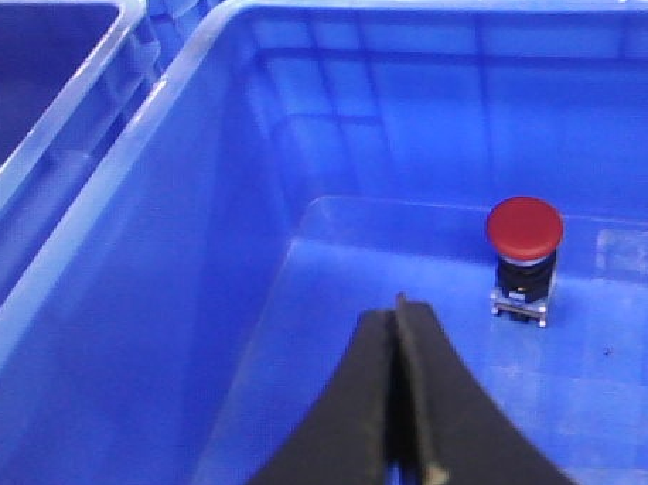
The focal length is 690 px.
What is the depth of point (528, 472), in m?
0.069
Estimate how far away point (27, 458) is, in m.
0.246
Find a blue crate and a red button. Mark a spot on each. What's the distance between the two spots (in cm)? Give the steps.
Blue crate: at (310, 170), depth ≈ 45.5 cm
Red button: at (524, 226), depth ≈ 34.8 cm
Offset in the image plane ≈ 12.3 cm
Depth offset = 45.5 − 34.8 = 10.7 cm
Straight-line distance = √(offset in the image plane² + depth offset²) = √(12.3² + 10.7²) = 16.3 cm
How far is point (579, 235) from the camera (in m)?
0.423
